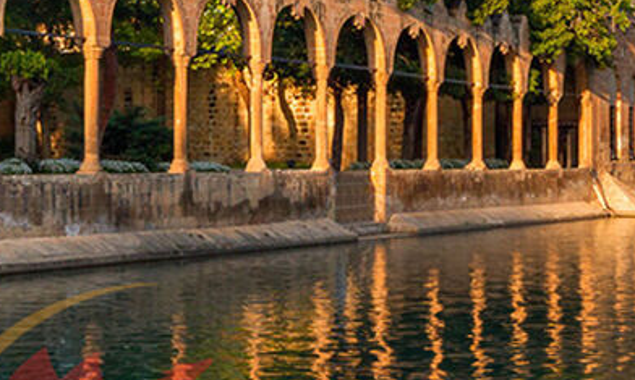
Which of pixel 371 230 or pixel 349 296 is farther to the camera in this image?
pixel 371 230

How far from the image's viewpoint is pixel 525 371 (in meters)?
10.7

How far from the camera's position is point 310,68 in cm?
3152

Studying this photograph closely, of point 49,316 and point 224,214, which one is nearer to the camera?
point 49,316

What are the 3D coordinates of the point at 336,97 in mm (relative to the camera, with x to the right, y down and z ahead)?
(496, -2456, 34205)

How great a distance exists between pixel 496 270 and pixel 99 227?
645cm

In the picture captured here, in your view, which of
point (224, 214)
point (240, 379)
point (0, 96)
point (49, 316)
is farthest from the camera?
point (0, 96)

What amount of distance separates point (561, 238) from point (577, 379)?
1763 cm

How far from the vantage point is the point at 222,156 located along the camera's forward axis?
4544cm

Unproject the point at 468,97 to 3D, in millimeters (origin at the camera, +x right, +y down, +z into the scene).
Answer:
(4411, -2687, 37345)

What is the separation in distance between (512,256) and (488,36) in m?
12.7

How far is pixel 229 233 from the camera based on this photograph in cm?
2333

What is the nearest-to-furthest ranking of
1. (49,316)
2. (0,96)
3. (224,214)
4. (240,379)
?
(240,379) < (49,316) < (224,214) < (0,96)

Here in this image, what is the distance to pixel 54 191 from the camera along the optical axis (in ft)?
66.2

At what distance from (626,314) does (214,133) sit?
32.1 meters

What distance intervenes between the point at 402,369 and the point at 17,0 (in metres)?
18.9

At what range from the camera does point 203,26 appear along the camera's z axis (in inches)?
1455

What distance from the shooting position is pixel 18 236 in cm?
1952

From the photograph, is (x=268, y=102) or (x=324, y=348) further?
(x=268, y=102)

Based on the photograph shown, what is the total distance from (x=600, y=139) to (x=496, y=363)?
3086 centimetres

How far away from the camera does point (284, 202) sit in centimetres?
2559

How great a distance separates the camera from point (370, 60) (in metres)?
30.0

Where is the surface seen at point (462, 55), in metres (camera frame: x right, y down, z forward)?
(4.19, -3.89, 37.05)
